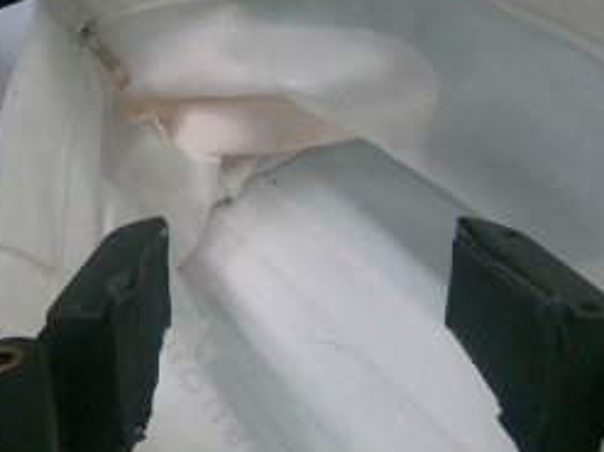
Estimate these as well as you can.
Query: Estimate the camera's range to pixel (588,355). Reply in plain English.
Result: Maybe 73 mm.
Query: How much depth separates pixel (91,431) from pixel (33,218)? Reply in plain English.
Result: The gap is 118 mm.
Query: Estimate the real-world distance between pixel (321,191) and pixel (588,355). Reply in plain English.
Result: I get 216 mm.
